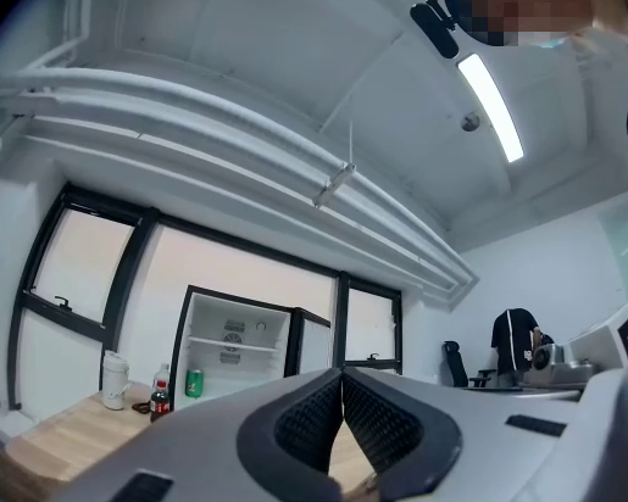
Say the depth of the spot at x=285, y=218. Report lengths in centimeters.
~135.3 cm
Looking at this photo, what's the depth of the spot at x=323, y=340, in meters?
~0.864 m
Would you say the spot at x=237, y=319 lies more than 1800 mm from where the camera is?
no
